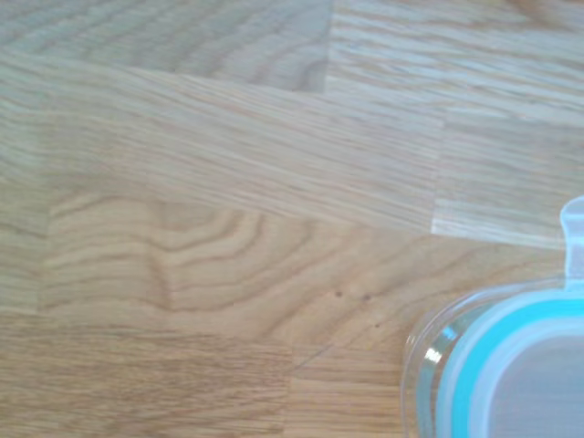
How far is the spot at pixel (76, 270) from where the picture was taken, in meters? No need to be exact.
0.22
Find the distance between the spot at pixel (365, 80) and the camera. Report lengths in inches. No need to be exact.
9
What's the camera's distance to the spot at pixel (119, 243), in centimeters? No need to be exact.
22
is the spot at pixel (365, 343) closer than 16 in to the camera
Yes.
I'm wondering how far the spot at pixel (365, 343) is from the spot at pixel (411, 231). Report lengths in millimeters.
50
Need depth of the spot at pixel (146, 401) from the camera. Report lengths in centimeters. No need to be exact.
22
